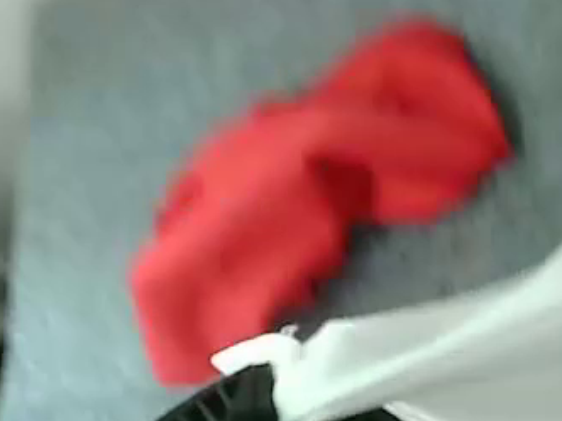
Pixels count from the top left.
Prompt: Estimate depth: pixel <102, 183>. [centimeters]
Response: Estimated at 50.7cm.

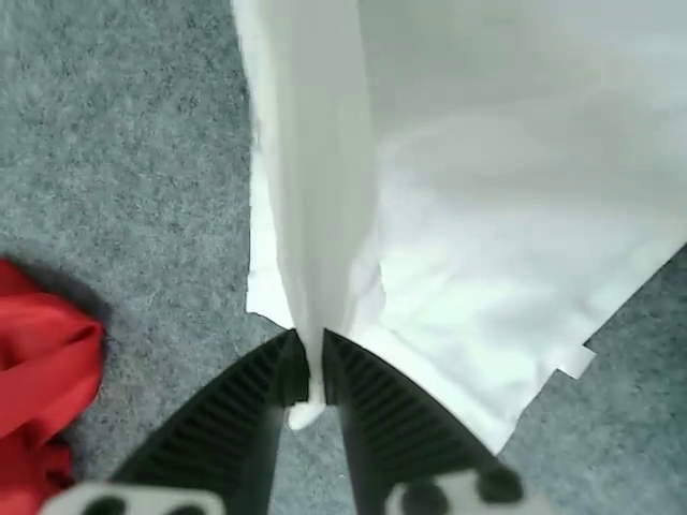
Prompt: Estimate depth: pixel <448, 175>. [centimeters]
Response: Estimated at 20.2cm.

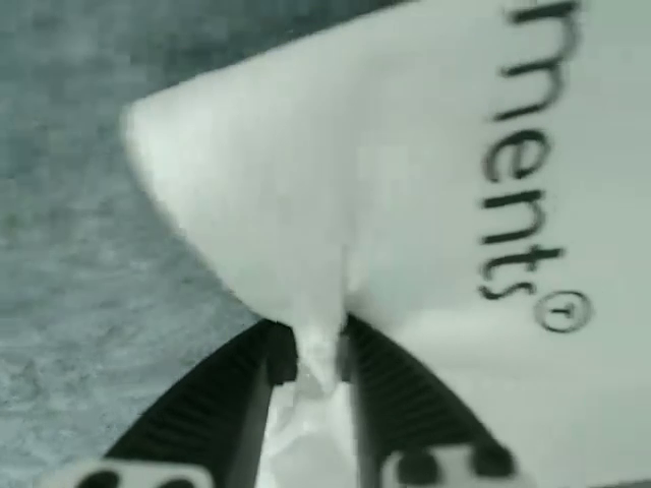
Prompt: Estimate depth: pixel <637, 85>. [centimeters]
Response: Estimated at 9.1cm.

